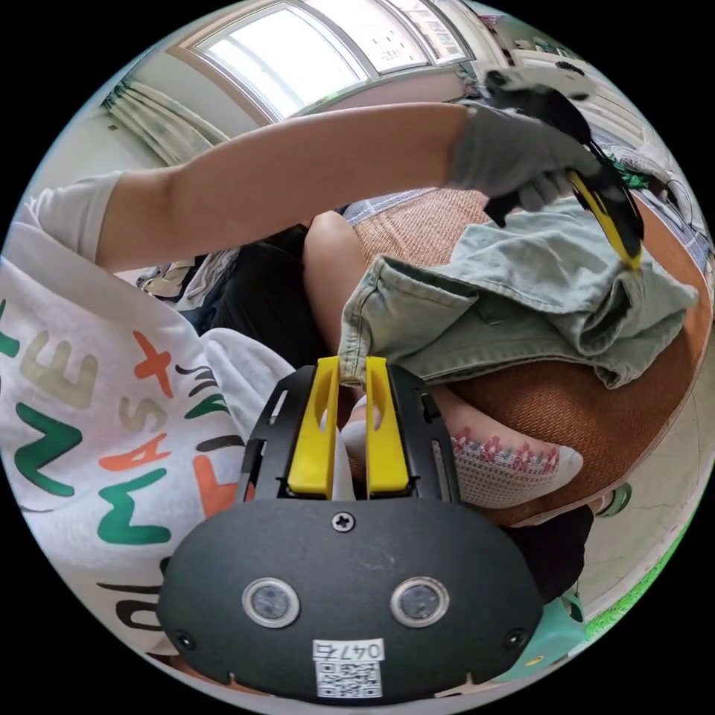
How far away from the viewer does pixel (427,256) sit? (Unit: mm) 451 millimetres
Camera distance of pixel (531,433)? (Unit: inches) 10 inches
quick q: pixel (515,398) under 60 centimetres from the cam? yep
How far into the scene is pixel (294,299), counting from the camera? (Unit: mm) 368 millimetres
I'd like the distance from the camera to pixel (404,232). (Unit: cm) 50 centimetres
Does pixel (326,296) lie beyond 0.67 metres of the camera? nope
